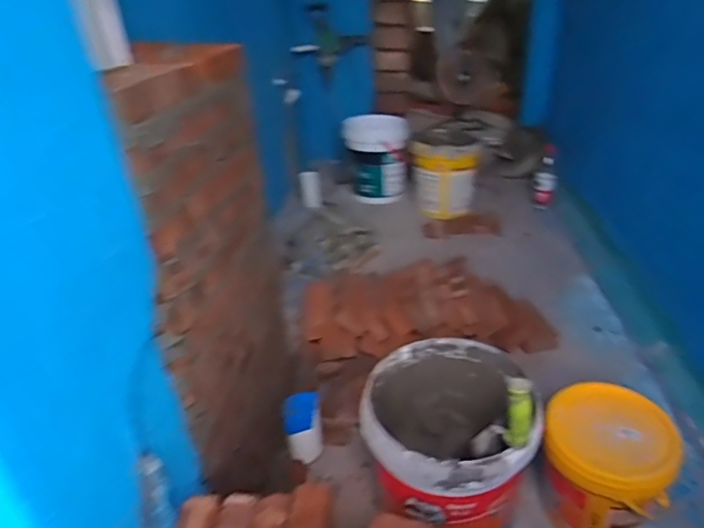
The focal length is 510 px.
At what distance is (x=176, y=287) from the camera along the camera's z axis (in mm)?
739

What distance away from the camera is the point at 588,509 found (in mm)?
882

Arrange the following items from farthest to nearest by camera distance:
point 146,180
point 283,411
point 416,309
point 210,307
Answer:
1. point 416,309
2. point 283,411
3. point 210,307
4. point 146,180

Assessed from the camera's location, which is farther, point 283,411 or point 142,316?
point 283,411

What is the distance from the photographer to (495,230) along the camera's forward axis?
220.7cm

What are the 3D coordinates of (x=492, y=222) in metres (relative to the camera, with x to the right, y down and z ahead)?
(0.639, -0.183, 2.217)

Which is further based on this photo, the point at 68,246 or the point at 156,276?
the point at 156,276

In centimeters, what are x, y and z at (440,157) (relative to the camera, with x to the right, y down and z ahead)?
(38.4, -44.8, 211.7)

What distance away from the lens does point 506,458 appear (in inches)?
30.60

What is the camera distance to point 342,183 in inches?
110.13

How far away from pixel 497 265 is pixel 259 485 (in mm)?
1490

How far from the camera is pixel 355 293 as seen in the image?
1.413 meters

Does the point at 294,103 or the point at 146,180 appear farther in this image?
the point at 294,103

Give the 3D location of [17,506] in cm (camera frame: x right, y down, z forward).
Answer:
(-27.5, 20.4, 46.0)

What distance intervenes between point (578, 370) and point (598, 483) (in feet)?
2.164

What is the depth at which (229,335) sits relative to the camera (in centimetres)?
92.5

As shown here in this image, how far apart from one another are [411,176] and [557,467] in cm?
166.7

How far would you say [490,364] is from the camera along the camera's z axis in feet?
3.319

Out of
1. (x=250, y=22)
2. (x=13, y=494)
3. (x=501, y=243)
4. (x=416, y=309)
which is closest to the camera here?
(x=13, y=494)

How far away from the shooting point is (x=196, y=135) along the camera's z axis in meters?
0.814

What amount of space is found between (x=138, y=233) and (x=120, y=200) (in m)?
0.049

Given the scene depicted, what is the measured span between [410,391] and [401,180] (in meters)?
1.442

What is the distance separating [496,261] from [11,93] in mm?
1980
